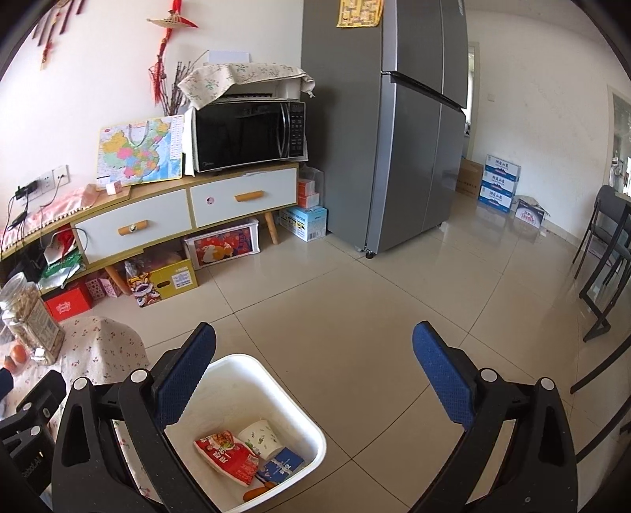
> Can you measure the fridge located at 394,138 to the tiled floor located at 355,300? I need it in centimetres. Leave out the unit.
63.5
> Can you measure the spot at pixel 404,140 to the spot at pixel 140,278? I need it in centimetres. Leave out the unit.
114.8
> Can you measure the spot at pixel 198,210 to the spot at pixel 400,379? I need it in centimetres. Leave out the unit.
90.5
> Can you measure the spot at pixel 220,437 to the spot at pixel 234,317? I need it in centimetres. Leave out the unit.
45.4
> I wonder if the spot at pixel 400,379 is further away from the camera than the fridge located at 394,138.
no
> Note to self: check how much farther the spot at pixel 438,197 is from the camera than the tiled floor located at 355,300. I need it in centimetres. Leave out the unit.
38.7
